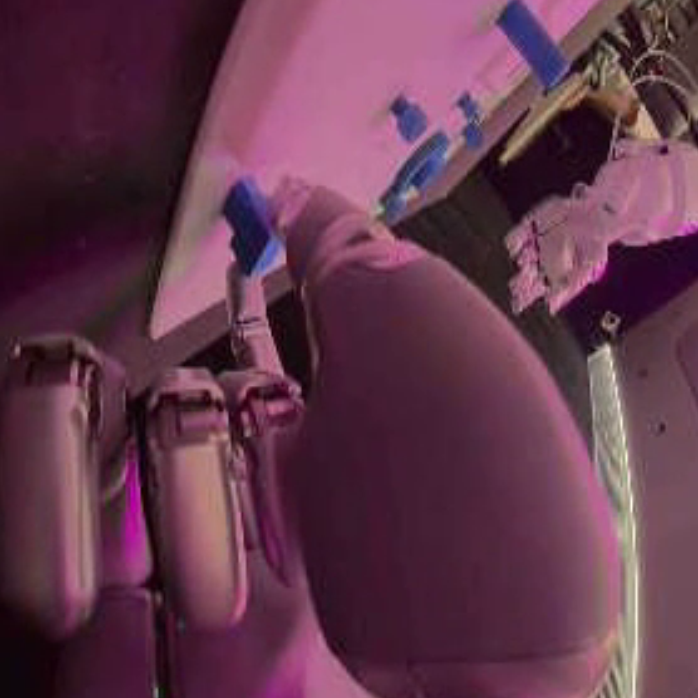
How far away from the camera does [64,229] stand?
0.08 m

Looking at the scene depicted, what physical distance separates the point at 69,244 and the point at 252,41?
7.5cm

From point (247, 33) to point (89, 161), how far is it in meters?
0.05

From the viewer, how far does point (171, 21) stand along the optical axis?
5.9 cm

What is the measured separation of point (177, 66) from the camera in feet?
0.23

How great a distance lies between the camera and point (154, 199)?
10.2cm

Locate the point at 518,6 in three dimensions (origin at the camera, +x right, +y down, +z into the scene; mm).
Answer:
(80, -126, 114)

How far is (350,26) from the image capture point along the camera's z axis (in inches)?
2.94

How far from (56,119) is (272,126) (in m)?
0.06

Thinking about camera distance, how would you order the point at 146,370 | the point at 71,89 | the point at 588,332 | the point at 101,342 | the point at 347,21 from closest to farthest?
1. the point at 71,89
2. the point at 347,21
3. the point at 101,342
4. the point at 146,370
5. the point at 588,332

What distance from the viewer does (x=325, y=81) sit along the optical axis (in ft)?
0.29

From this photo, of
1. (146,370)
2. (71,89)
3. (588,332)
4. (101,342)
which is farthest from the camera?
(588,332)

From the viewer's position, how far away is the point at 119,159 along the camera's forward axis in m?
0.08

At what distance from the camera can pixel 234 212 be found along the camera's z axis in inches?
4.82

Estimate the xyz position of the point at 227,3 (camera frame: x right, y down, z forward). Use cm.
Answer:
(-3.1, -7.1, 6.5)

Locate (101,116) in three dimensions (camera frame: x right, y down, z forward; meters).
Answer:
(-0.062, -0.047, 0.063)

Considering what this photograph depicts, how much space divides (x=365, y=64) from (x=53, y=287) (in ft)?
0.40

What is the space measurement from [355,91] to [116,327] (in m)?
0.14

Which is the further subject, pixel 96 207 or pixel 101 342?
pixel 101 342

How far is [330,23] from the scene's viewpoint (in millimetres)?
70

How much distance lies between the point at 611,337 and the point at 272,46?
309.0 cm

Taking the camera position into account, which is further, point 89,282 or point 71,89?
point 89,282

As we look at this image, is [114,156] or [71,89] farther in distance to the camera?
[114,156]
